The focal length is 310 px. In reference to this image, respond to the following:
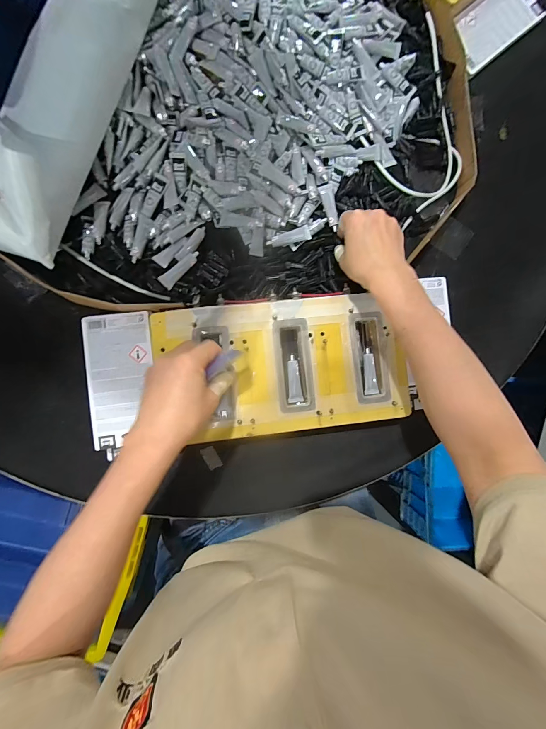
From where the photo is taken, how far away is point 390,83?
0.41 metres

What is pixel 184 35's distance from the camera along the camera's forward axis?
0.39 metres

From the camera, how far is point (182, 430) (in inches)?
10.48

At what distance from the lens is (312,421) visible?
38.0 cm

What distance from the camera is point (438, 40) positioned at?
0.43 meters

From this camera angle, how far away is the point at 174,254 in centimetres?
38.3

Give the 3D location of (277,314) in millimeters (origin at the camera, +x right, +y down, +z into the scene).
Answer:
(6, -62, 381)

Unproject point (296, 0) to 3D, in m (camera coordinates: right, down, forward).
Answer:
(0.031, -0.480, 0.404)

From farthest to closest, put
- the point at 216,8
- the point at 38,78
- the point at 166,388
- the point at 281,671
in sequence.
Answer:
1. the point at 216,8
2. the point at 38,78
3. the point at 166,388
4. the point at 281,671

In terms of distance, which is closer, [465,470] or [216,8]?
[465,470]

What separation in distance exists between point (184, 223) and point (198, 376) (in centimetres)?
21.9

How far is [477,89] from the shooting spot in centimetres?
45.9

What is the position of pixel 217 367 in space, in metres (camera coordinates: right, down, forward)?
(-0.058, 0.003, 0.317)

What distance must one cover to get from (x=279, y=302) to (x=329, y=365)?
101 millimetres

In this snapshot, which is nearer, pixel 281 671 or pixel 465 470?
pixel 281 671

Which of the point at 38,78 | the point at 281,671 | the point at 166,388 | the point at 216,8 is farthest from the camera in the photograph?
the point at 216,8

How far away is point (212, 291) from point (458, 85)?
1.456 feet

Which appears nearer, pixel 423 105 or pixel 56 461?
pixel 56 461

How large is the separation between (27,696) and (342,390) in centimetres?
36.2

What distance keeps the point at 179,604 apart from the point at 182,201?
42.9cm

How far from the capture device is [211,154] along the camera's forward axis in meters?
0.39

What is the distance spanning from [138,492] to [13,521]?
0.40 metres

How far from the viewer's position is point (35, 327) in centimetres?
39.4
